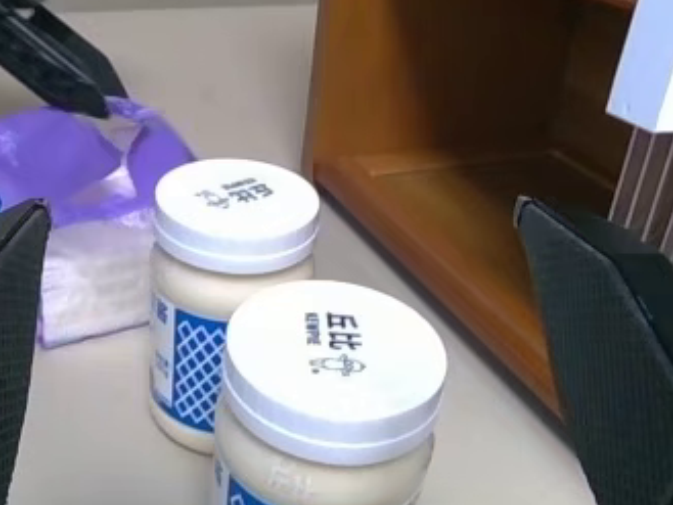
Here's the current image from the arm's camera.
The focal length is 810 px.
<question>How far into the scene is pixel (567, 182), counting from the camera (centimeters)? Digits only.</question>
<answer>41.4</answer>
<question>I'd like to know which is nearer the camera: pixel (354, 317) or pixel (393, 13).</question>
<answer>pixel (354, 317)</answer>
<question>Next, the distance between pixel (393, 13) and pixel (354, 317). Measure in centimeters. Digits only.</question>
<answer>21.2</answer>
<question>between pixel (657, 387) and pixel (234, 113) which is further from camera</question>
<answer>pixel (234, 113)</answer>
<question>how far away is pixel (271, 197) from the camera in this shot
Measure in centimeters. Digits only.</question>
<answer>24.4</answer>
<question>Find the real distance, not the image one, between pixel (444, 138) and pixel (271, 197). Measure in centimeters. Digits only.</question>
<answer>19.1</answer>
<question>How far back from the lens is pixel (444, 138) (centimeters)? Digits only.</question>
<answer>41.5</answer>
